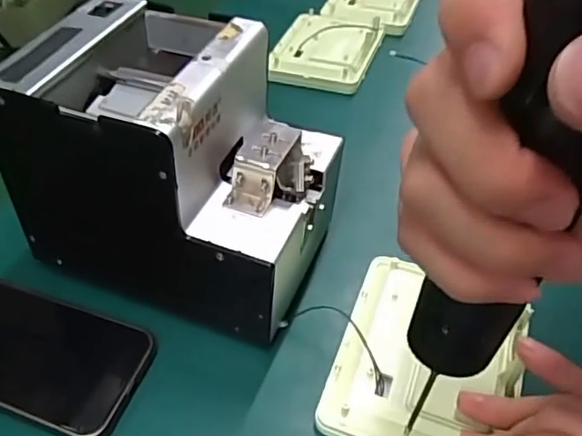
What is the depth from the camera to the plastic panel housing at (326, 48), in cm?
58.4
